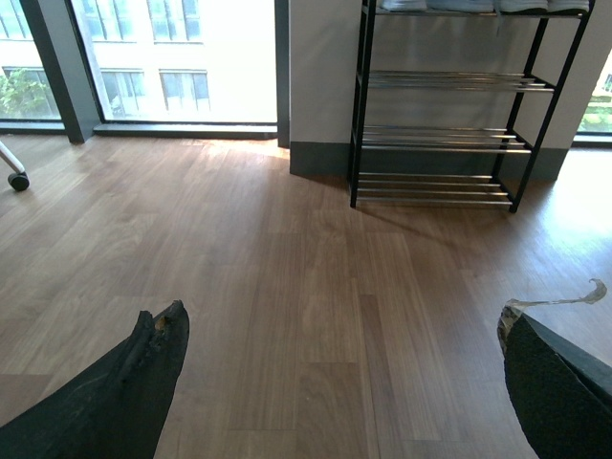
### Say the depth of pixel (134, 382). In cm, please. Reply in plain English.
Pixel (134, 382) lies at roughly 7.5 cm from the camera.

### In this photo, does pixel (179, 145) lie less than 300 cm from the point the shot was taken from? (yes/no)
yes

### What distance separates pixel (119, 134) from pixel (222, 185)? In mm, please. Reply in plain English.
Measured in 3D, the distance from pixel (119, 134) to pixel (222, 185) is 759 mm.

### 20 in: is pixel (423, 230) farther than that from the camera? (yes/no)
yes

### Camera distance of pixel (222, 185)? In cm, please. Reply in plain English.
Looking through the camera, pixel (222, 185) is about 127.3 cm away.

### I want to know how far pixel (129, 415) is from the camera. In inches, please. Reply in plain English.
Pixel (129, 415) has a depth from the camera of 2.9 in.

